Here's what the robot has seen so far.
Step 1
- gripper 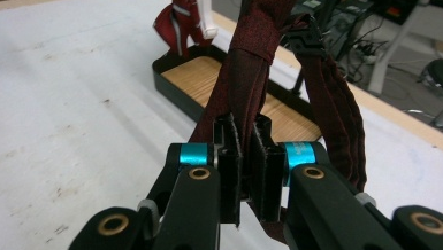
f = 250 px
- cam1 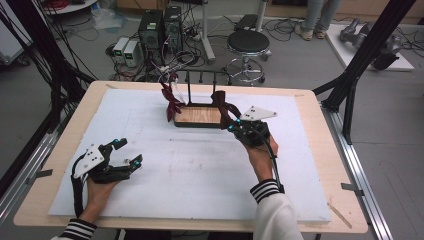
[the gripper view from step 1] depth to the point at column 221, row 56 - 33.9cm
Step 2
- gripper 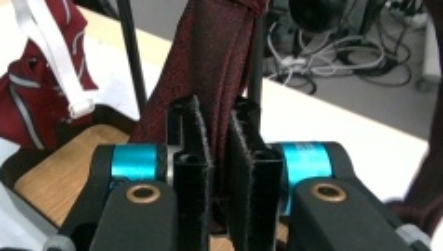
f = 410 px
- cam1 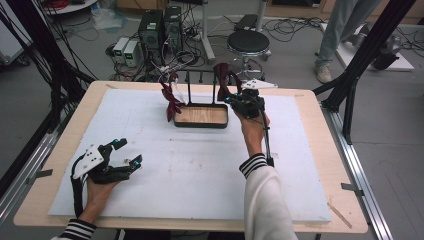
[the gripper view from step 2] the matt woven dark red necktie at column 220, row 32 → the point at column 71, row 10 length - 23.3cm
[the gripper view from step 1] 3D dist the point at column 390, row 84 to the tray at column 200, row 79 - 168.5cm
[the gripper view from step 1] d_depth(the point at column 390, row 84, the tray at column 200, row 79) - 127.3cm
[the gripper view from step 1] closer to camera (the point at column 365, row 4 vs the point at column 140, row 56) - The point at column 140, row 56
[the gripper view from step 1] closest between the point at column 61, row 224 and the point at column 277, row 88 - The point at column 61, row 224
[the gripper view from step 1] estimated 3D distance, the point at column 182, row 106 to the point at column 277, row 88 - 11.4cm
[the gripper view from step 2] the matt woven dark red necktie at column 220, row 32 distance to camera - 9.2cm
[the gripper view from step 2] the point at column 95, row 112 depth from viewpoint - 31.8cm
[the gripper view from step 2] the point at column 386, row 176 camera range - 31.6cm
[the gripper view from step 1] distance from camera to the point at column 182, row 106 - 27.9cm
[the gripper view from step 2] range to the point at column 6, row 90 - 23.3cm
